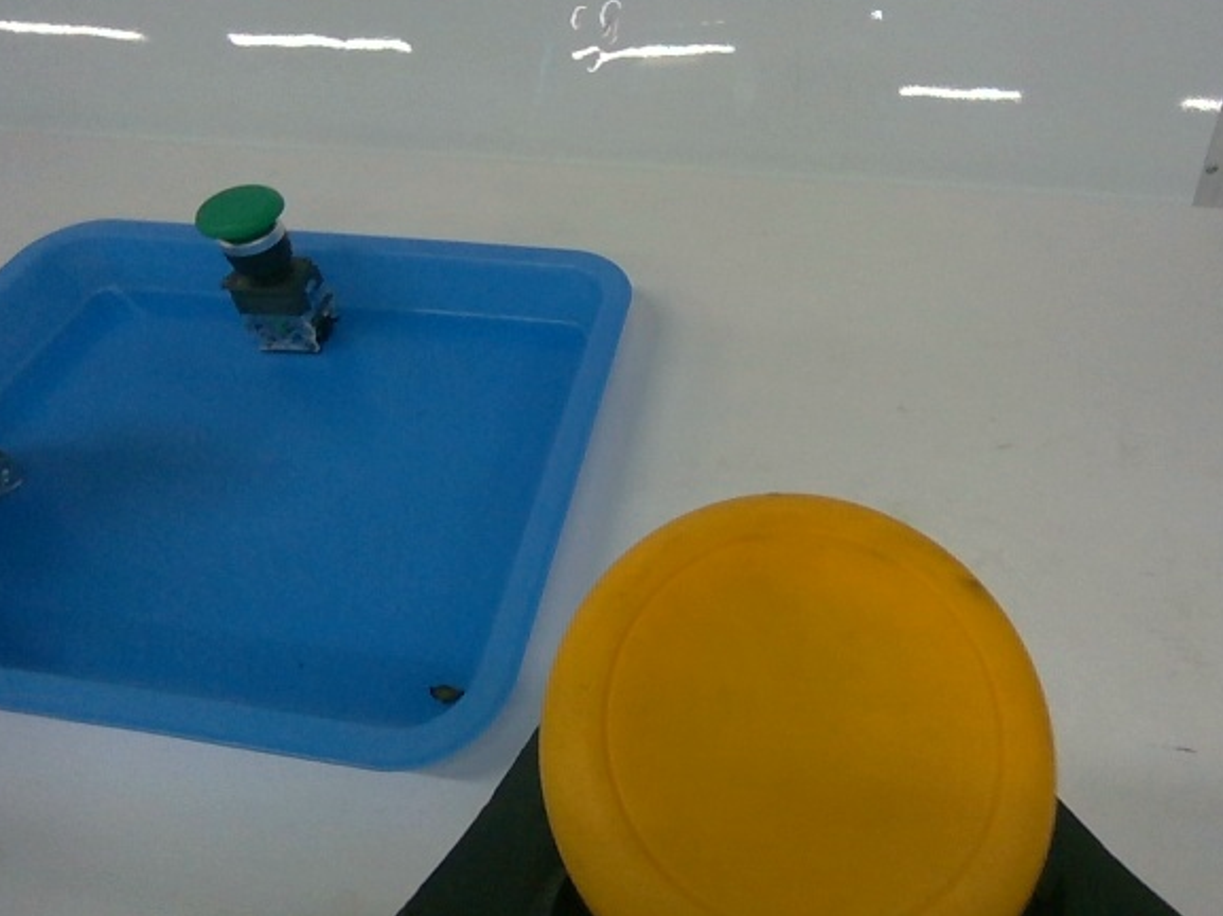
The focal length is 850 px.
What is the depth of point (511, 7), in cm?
51.3
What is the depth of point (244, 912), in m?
0.264
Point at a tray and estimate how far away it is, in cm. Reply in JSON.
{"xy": [302, 550], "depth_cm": 34.6}
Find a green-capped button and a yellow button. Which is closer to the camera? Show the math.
Green-capped button: at (242, 213), depth ~ 37.1 cm
Yellow button: at (800, 728), depth ~ 6.3 cm
Comparison: 6.3 < 37.1
Answer: yellow button
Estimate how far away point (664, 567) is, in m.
0.068
